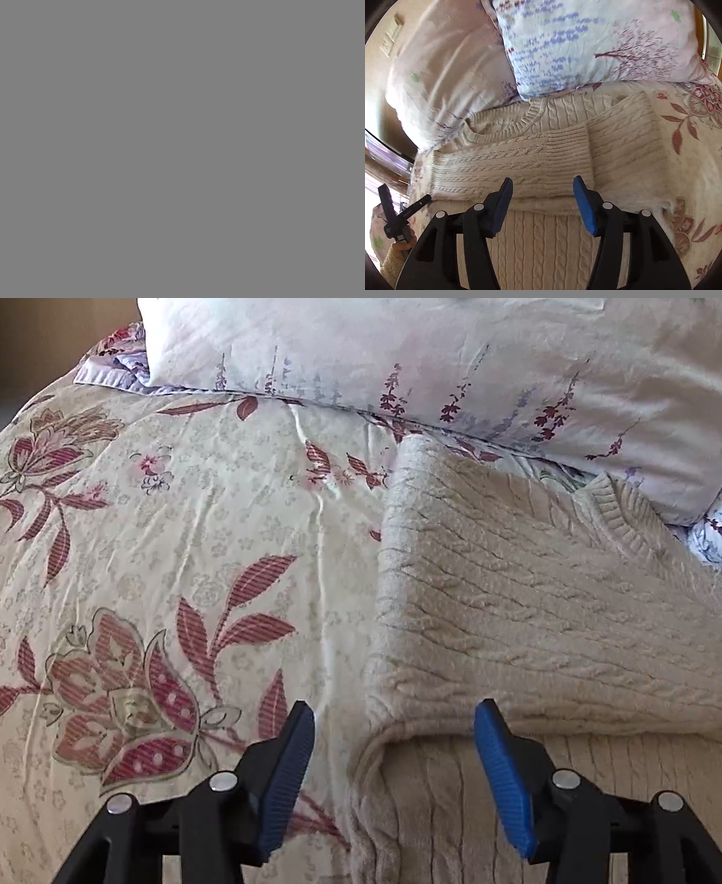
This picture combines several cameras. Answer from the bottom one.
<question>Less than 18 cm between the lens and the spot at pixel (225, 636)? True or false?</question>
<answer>True.</answer>
